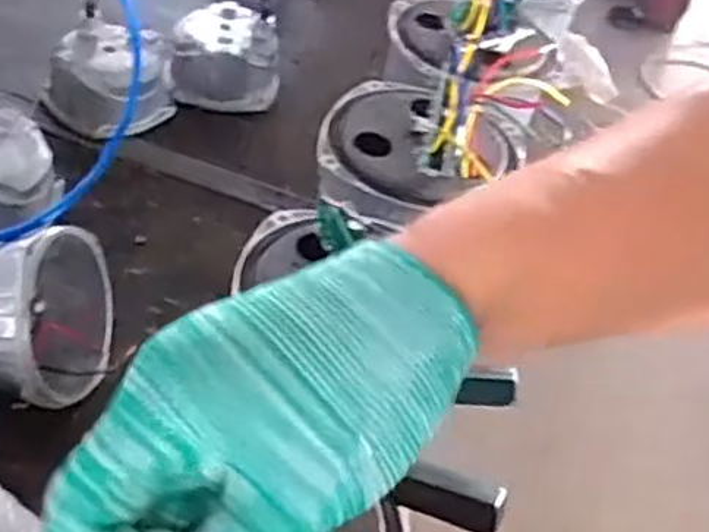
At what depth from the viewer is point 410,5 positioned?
764 millimetres

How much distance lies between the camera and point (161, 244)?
84.2 cm

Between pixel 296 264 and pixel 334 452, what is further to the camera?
pixel 296 264

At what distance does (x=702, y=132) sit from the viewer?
1.148 ft

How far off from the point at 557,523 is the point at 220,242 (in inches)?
37.48

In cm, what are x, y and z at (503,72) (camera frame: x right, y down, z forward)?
(11.4, -15.2, 72.1)

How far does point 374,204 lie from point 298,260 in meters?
0.078

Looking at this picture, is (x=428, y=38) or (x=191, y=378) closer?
(x=191, y=378)

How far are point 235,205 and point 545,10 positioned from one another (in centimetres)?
34.1

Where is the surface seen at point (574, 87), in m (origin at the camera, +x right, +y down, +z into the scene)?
(0.622, -0.514, 2.678)

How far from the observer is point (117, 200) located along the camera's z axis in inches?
33.93

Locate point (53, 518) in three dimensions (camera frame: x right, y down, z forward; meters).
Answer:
(-0.084, 0.071, 0.239)

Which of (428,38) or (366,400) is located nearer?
(366,400)

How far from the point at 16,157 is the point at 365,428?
60.5 cm

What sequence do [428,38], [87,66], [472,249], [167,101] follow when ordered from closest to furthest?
[472,249], [428,38], [87,66], [167,101]

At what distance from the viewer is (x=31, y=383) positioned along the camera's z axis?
59.4cm

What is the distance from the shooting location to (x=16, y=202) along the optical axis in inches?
30.13

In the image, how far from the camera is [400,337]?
0.853 feet

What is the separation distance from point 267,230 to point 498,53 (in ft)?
0.966

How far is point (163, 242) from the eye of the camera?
843mm

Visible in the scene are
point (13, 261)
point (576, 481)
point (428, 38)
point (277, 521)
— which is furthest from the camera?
point (576, 481)

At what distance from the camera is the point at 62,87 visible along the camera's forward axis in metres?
0.913

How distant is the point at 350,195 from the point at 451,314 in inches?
12.17
